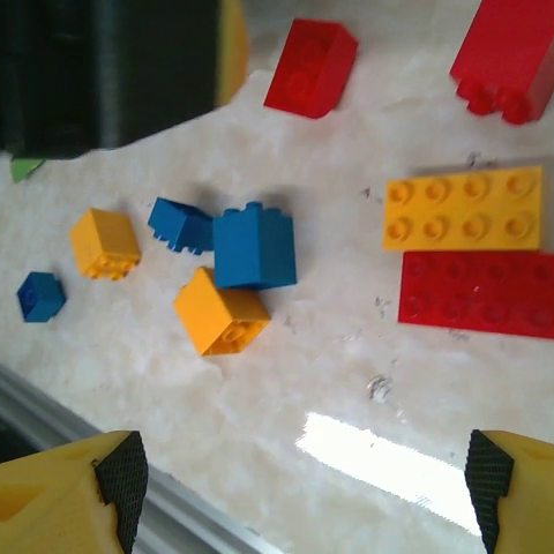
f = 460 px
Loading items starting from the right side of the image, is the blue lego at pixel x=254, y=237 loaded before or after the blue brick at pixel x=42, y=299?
Before.

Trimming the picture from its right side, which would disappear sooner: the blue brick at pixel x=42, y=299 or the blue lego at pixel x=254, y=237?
The blue lego.

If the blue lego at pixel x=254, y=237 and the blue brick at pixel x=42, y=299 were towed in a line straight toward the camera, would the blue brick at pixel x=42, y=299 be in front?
No.

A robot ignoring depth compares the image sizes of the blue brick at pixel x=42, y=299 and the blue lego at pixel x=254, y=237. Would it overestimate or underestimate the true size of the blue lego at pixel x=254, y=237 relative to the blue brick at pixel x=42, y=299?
Overestimate.

